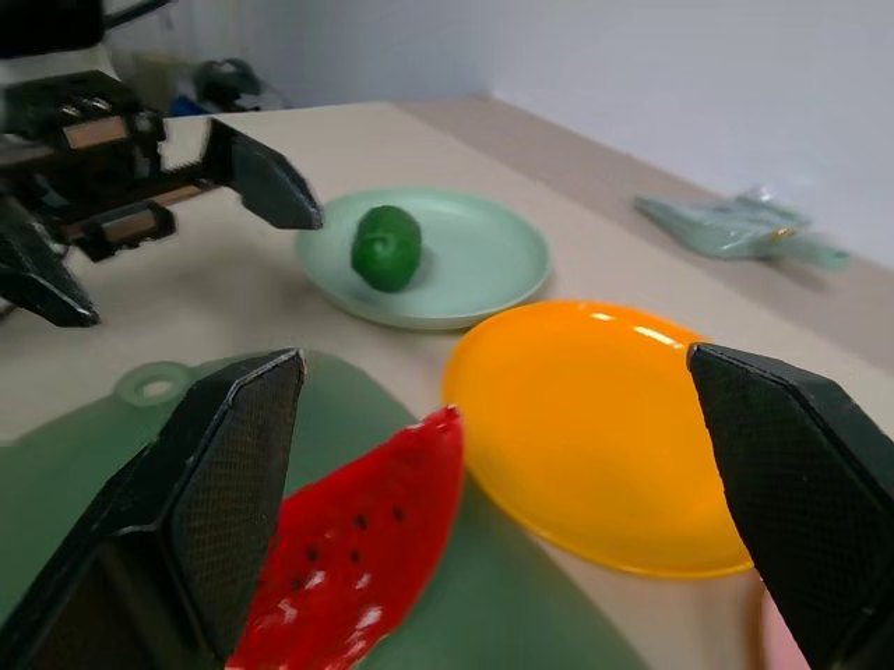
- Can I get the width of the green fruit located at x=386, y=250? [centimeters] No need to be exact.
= 5
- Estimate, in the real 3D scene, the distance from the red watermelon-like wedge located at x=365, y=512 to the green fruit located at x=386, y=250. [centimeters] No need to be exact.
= 23
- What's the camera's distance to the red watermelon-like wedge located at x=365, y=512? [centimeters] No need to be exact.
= 21
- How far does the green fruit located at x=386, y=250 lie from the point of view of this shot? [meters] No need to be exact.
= 0.40
